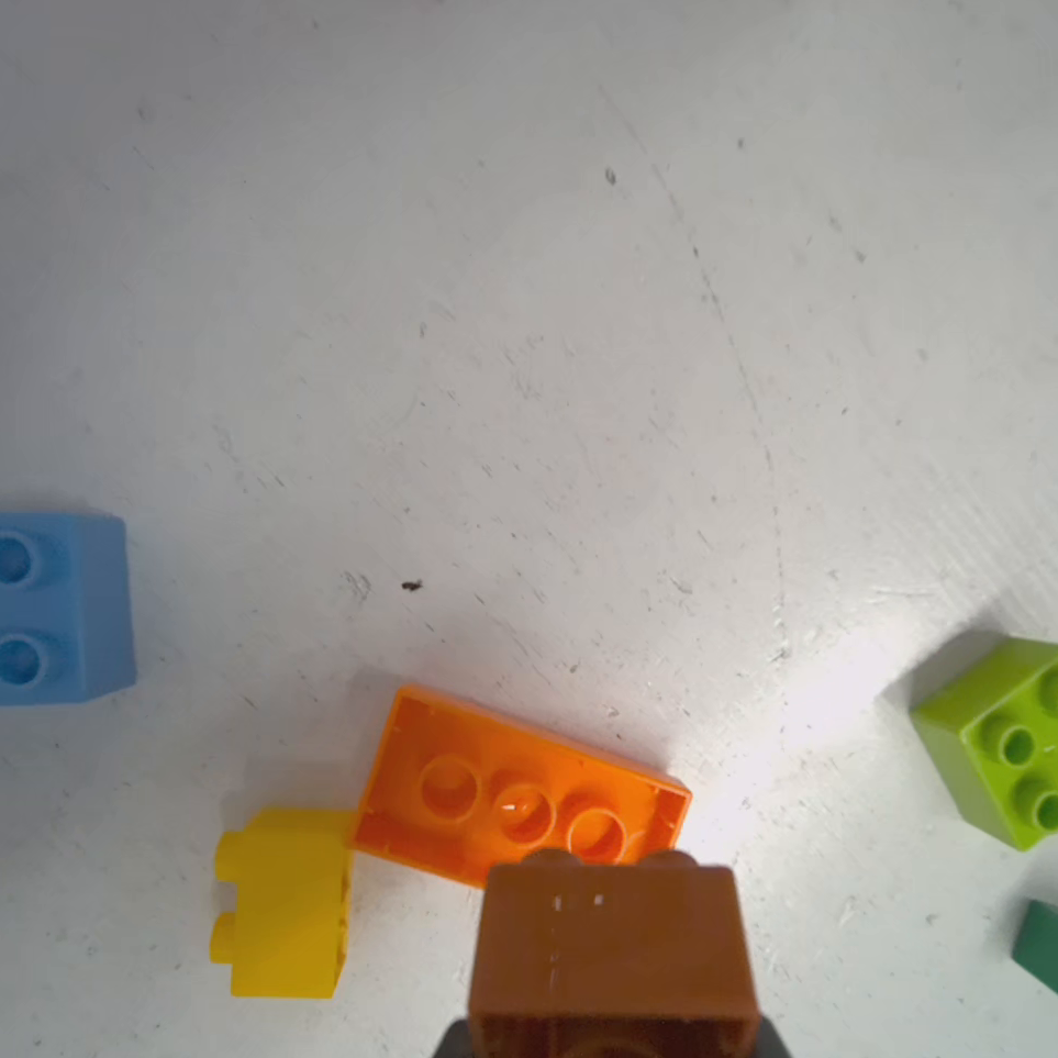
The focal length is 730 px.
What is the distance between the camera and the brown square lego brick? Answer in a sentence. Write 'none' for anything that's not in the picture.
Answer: The brown square lego brick sits about 0.084 m away.
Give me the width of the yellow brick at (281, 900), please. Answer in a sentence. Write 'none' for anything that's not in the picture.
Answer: I'd estimate 0.022 m.
